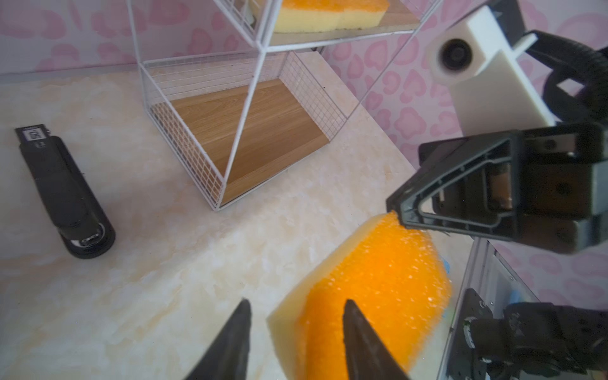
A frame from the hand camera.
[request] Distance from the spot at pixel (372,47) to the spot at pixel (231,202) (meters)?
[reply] 0.602
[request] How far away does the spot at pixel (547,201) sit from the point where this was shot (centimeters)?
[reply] 13.1
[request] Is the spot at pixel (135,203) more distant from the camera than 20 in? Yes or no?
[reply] no
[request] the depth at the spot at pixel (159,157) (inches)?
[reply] 12.7
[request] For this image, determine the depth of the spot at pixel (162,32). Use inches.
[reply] 15.3
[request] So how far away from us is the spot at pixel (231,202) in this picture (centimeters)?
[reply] 33.3
